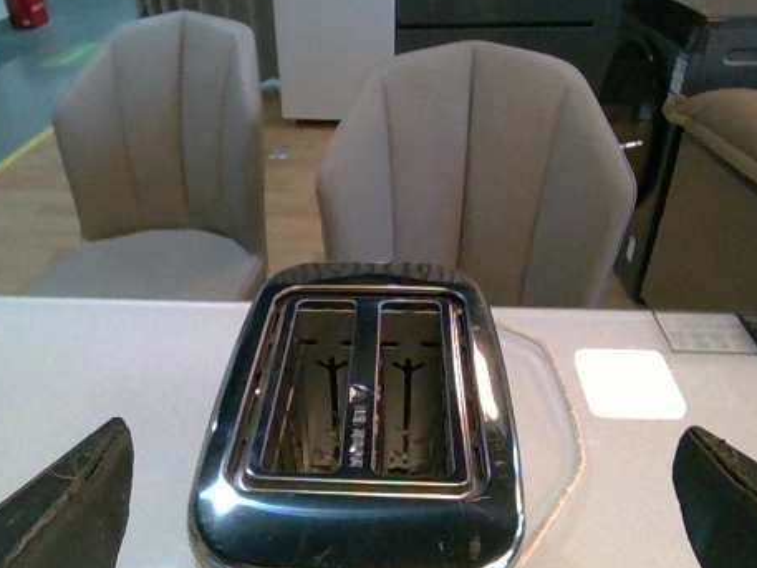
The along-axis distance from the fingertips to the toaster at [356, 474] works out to 15 centimeters.
